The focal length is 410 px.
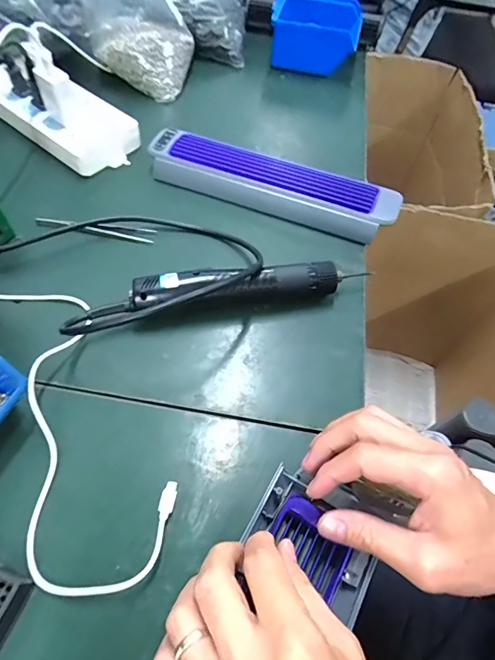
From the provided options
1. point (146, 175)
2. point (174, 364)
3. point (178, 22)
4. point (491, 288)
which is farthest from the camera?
point (491, 288)

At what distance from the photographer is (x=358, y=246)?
479mm

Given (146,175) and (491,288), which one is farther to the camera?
(491,288)

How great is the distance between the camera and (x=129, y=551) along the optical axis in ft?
0.95

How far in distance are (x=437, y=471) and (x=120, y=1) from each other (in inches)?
28.58

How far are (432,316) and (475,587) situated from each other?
3.022ft

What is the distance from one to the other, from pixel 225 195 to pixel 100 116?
0.589 feet

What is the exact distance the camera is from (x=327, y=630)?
8.33 inches

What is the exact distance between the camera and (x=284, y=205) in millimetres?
483

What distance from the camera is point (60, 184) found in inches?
19.77

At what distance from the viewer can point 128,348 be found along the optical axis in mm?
379

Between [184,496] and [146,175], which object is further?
[146,175]

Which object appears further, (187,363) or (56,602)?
(187,363)

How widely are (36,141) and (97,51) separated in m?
0.18

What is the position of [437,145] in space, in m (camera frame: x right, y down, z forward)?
(0.577, -0.561, 1.296)

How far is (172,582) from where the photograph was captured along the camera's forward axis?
0.927 feet

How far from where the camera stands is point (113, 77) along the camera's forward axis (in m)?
0.61

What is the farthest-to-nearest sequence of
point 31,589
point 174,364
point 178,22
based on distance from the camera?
1. point 178,22
2. point 174,364
3. point 31,589

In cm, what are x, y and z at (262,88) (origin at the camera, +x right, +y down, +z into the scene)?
(2.2, -37.5, 65.5)

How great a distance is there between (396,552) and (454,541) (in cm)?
3.3

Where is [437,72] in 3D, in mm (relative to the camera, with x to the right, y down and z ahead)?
(510, -691, 1151)

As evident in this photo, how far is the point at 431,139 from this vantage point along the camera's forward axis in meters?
1.30

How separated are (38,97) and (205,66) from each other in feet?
0.94
